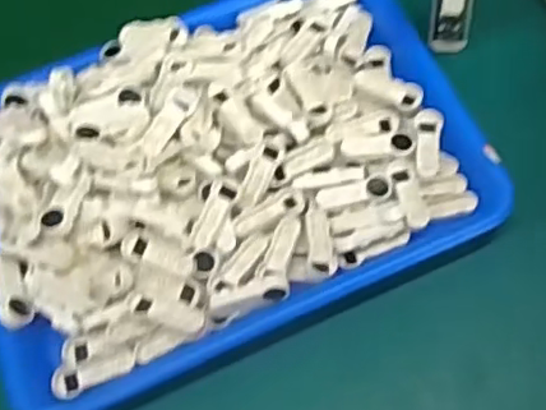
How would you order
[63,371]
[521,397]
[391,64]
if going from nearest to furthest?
1. [521,397]
2. [63,371]
3. [391,64]

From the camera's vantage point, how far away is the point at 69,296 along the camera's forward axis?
0.478 metres

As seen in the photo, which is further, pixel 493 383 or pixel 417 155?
pixel 417 155

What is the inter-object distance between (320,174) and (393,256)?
7.7cm

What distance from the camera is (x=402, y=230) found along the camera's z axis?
1.554 feet

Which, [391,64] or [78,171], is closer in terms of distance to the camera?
[78,171]

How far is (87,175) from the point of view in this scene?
49.1cm

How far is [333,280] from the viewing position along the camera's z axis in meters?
0.466

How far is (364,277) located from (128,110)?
19.0cm

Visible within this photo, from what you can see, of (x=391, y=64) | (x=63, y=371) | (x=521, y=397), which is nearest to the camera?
(x=521, y=397)

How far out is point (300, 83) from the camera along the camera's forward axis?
0.515 meters

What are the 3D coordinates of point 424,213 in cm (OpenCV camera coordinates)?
(9.9, 0.6, 47.3)

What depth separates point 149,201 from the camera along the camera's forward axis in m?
0.490

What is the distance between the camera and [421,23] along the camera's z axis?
0.562 metres

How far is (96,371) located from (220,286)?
0.305ft

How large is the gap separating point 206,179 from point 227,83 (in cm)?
6.9

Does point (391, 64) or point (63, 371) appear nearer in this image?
point (63, 371)

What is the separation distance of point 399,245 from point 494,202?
0.222ft

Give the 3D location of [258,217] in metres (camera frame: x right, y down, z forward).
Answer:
(-0.009, 0.009, 0.488)

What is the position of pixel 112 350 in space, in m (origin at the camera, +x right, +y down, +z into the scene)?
(-0.099, 0.091, 0.468)

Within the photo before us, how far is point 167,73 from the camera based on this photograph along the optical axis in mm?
517

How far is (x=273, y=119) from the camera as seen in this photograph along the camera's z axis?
1.660 ft

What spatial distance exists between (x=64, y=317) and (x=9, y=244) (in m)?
0.058
